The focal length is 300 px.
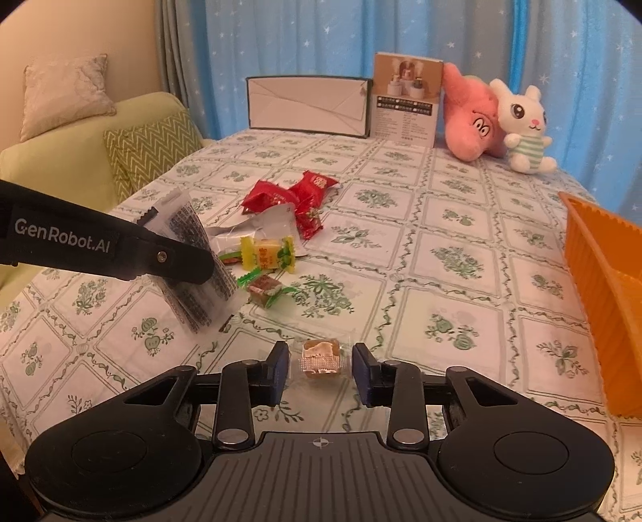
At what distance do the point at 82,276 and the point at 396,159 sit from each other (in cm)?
47.1

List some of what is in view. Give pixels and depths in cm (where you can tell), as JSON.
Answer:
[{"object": "orange basket", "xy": [602, 304]}, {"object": "red wrappers", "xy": [297, 192]}, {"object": "yellow candy", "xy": [267, 252], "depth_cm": 23.8}]

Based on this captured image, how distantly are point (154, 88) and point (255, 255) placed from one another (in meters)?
1.618

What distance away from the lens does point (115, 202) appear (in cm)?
103.5

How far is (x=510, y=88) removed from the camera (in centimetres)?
52.1

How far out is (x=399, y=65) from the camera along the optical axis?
0.450m

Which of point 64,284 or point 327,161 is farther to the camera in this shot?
point 327,161

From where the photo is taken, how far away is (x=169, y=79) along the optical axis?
1183mm

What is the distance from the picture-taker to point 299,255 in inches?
10.40

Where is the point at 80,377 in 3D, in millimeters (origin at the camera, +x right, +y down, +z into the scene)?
(-179, 74, 162)

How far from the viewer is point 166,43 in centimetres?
102.5

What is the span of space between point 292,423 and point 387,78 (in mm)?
582

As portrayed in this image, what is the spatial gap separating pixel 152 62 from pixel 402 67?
144.1 centimetres

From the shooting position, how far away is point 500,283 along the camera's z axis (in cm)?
23.6

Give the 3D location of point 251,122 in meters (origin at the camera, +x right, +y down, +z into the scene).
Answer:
(-0.154, -0.353, 0.608)

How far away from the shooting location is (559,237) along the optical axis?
0.295 meters

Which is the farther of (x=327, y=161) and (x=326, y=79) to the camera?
(x=326, y=79)

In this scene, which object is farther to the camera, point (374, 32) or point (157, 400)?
point (374, 32)
